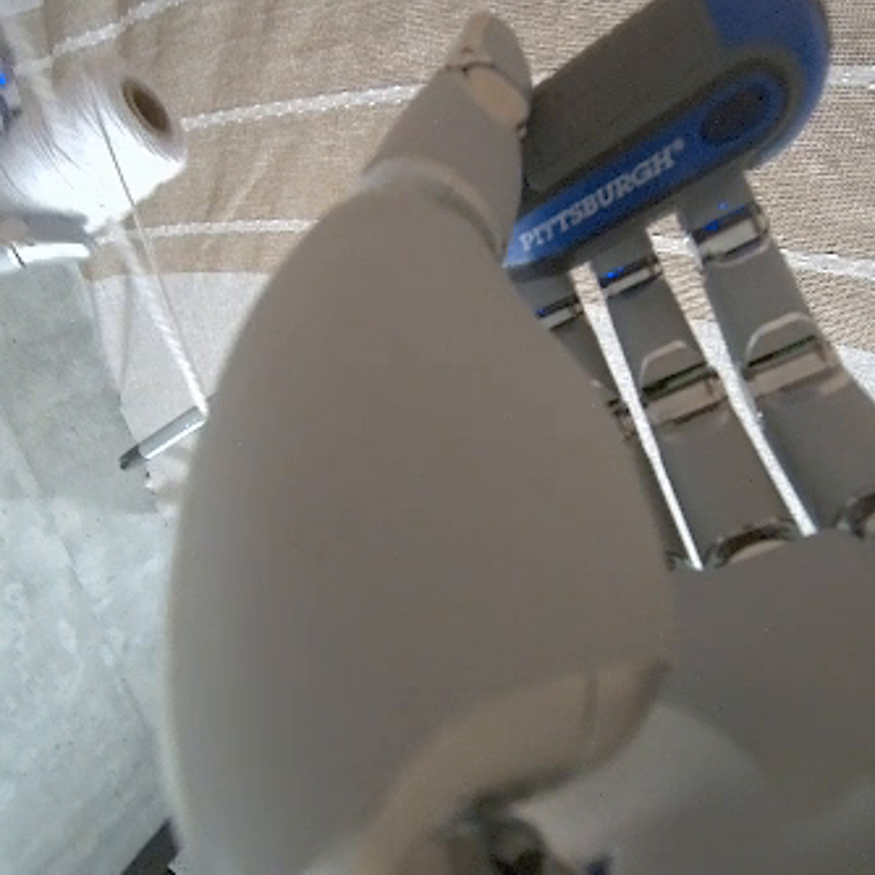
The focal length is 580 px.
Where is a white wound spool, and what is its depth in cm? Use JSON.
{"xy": [90, 153], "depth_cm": 26.0}
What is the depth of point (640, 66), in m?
0.100
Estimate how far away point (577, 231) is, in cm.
11.7
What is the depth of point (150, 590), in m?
1.110
